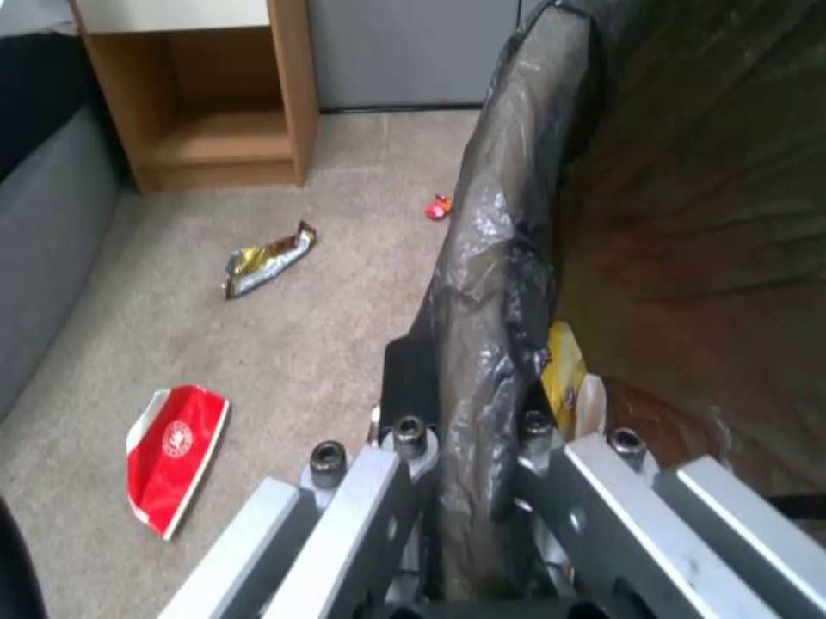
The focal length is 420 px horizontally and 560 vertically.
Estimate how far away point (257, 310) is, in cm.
74.9
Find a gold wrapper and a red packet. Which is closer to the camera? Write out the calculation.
Gold wrapper: at (254, 265), depth ≈ 77.1 cm
Red packet: at (173, 439), depth ≈ 54.8 cm
Comparison: 54.8 < 77.1
Closer: red packet
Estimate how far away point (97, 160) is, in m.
0.87
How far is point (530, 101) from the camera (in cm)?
12.9
